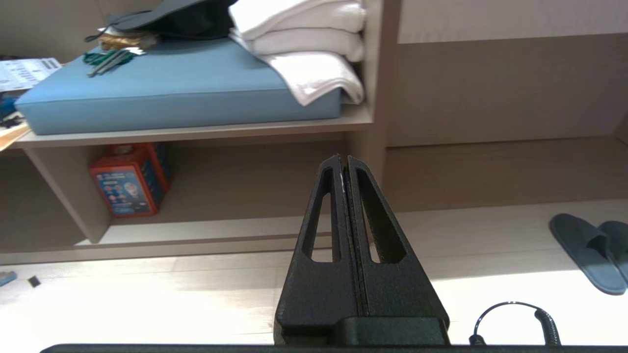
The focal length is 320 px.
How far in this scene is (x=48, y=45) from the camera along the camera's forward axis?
105.1cm

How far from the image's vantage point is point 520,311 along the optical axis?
80.0cm

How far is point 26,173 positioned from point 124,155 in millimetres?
585

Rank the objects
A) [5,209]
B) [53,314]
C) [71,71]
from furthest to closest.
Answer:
1. [5,209]
2. [53,314]
3. [71,71]

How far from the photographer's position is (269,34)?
72.3 centimetres

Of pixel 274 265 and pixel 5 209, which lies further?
pixel 5 209

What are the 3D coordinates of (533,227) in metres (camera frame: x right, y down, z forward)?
(0.692, 0.155, 1.007)

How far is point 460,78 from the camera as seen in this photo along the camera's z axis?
3.922ft

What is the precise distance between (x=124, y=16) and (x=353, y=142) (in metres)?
0.749

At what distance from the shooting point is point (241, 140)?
1.275m

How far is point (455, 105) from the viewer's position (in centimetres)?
126.0

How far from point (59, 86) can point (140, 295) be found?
0.560 metres

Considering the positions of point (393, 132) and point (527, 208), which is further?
point (393, 132)

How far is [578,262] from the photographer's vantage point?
897 mm

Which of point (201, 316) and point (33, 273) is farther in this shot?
point (33, 273)

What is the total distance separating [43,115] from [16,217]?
0.552 meters

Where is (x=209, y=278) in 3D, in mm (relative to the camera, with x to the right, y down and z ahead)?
(-303, 285, 905)

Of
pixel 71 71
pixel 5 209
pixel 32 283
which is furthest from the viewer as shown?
pixel 5 209

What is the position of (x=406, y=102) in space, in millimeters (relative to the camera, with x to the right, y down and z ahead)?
(355, -297, 1248)

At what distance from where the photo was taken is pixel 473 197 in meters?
1.120

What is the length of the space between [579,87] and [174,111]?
1451 millimetres

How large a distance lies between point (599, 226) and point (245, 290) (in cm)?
110.0

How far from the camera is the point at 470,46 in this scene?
3.610 ft
